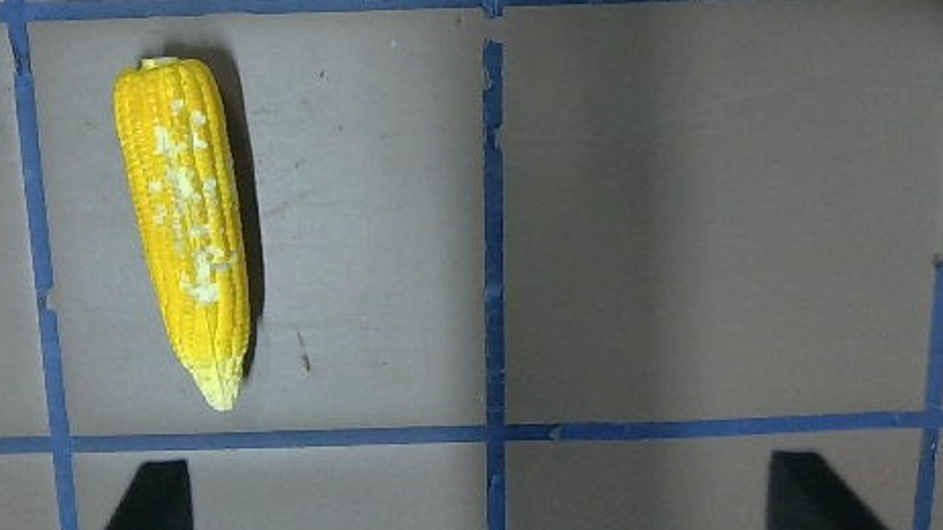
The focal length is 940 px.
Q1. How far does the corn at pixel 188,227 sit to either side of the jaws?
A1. left by 11.5 cm

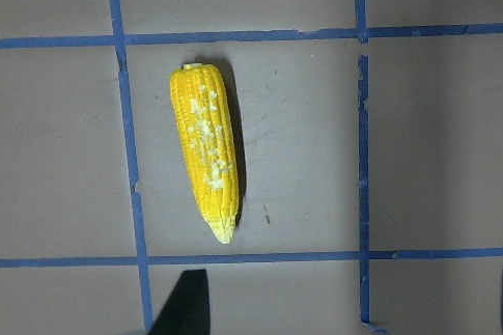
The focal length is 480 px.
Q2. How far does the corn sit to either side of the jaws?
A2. left by 11.3 cm

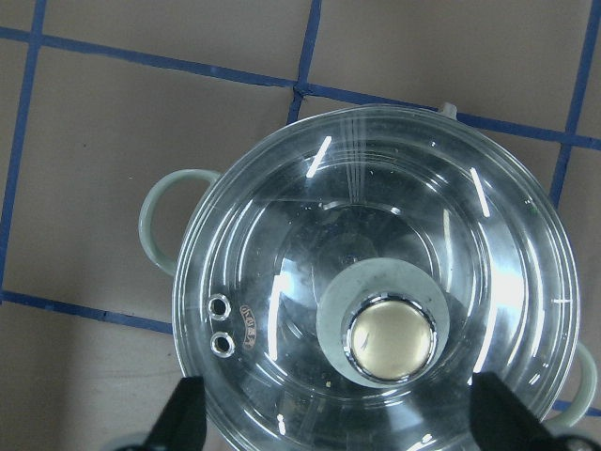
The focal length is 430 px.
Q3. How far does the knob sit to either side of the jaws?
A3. right by 2.9 cm

